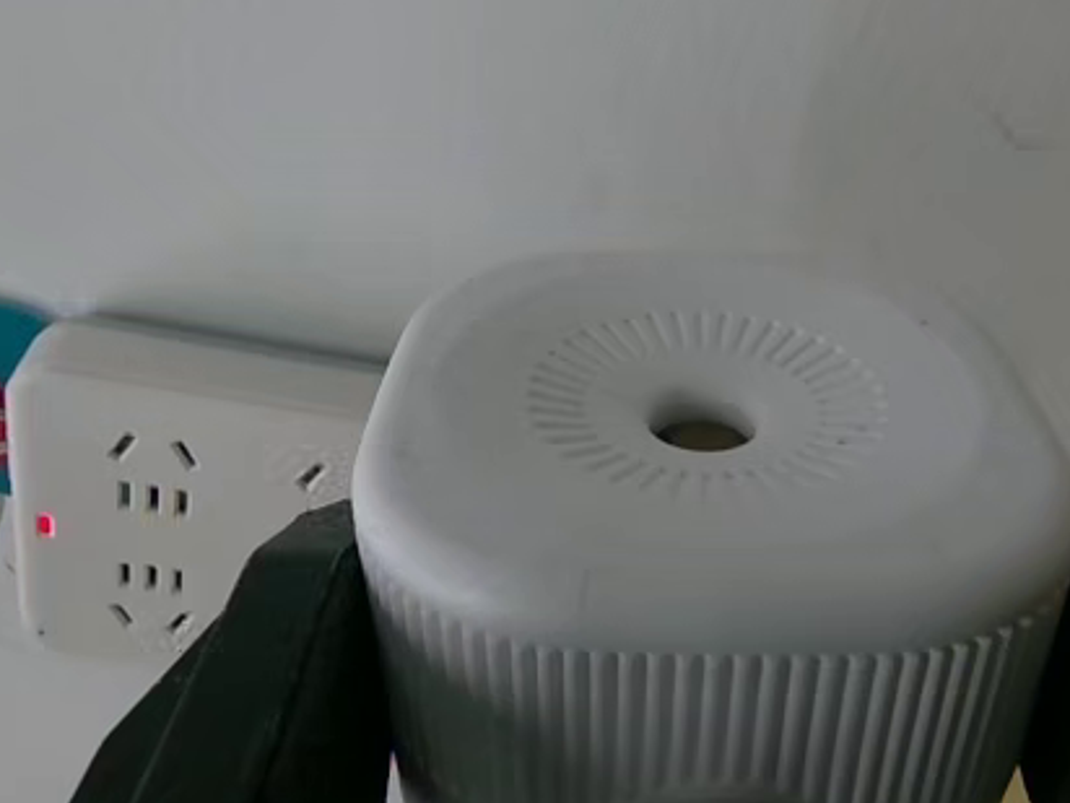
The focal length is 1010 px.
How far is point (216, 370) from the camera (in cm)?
25.5
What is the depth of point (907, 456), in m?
0.078
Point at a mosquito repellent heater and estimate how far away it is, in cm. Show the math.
Position in the image: (720, 531)
Opposite edges: (374, 605), (1052, 622)
Size in the image = sqrt((1052 - 374)**2 + (622 - 605)**2) = 678 px
True size ~ 4.9 cm
Depth = focal length * true size / size in the image = 1010 * 4.9 / 678 = 7.3 cm
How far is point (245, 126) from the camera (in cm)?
23.1
